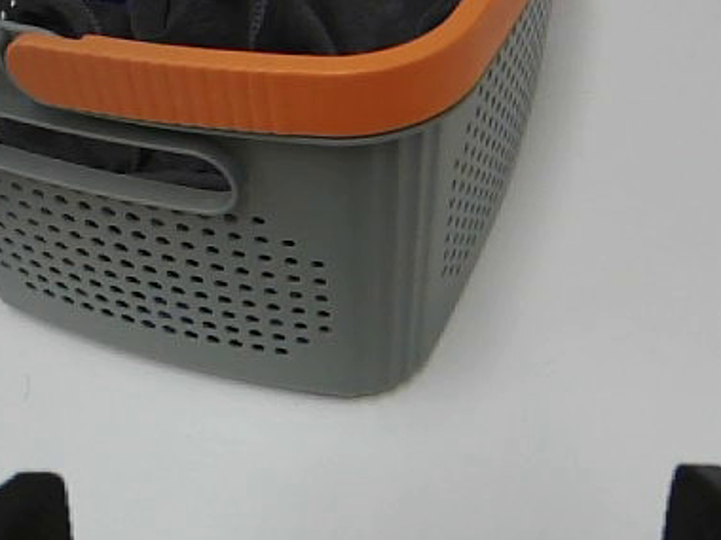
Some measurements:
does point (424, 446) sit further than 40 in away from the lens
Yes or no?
No.

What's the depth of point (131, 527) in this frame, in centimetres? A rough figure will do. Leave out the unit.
39

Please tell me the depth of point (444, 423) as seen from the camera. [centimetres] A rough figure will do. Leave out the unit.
42

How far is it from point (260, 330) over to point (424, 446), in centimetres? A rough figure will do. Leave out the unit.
9

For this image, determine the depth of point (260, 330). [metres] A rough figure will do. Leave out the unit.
0.39

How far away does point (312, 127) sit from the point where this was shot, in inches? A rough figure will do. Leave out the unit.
11

